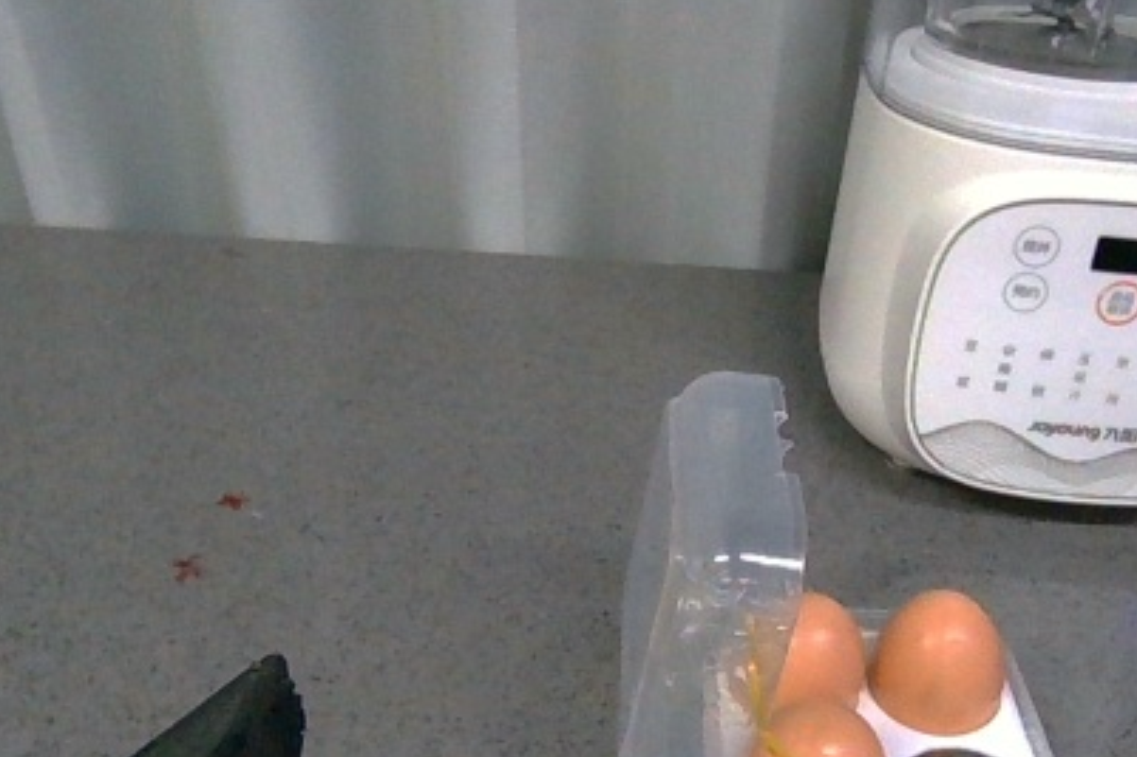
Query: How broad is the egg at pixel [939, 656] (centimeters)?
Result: approximately 3.8 cm
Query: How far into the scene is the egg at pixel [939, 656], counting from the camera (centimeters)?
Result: approximately 34.4 cm
